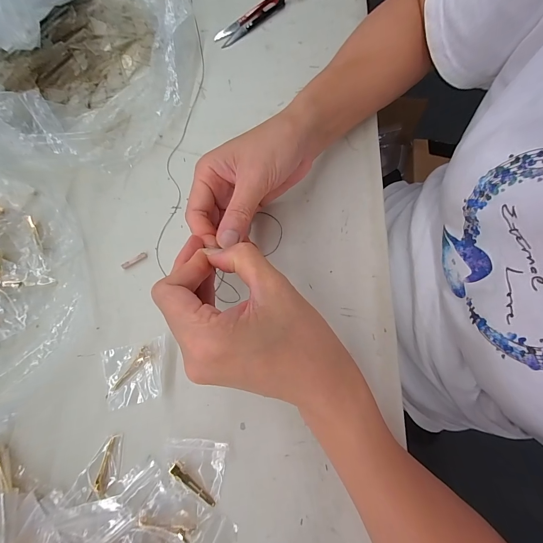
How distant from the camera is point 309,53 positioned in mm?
360

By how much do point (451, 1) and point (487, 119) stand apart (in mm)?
109

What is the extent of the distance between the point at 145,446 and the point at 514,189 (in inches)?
13.19

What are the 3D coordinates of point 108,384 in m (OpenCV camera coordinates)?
(-0.138, 0.096, 0.250)

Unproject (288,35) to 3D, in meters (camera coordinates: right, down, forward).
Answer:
(0.022, -0.295, 0.367)

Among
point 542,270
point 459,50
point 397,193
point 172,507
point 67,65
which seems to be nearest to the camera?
point 542,270

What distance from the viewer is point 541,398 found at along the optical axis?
191 mm

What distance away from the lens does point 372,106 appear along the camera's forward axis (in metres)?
0.304

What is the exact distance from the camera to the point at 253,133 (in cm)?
23.2

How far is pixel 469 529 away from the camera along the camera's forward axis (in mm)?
182

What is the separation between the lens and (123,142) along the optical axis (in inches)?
12.39

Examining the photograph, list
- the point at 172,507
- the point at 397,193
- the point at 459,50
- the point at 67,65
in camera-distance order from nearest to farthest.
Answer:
the point at 172,507, the point at 459,50, the point at 67,65, the point at 397,193

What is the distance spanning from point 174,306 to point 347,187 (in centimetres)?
22.4

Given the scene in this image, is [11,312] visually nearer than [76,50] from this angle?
Yes

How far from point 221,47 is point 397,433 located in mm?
453

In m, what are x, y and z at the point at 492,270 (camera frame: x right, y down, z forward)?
(0.174, -0.001, 0.232)

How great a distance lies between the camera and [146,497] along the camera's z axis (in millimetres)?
221

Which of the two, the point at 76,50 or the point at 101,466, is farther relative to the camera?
the point at 76,50

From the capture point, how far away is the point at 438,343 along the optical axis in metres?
0.311

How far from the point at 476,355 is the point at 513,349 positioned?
48 mm

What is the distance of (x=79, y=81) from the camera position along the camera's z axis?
34.0cm

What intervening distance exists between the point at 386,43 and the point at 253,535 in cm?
43.4

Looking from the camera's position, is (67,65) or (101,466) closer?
(101,466)
